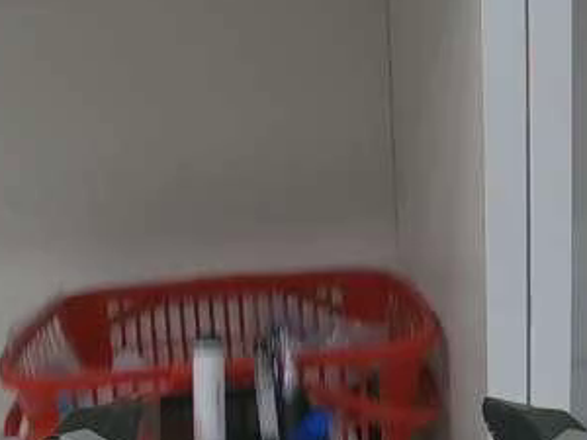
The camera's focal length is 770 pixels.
which nearer the surface at 396,405 vs the surface at 259,77 ... the surface at 396,405
range delta the surface at 112,180 minus the surface at 222,392 ... 19.7 cm
camera proximity the surface at 196,12 vs the surface at 560,135 ... the surface at 560,135
the surface at 249,24 depth value ... 54.3 cm
the surface at 196,12–the surface at 249,24 distance ... 3.8 cm
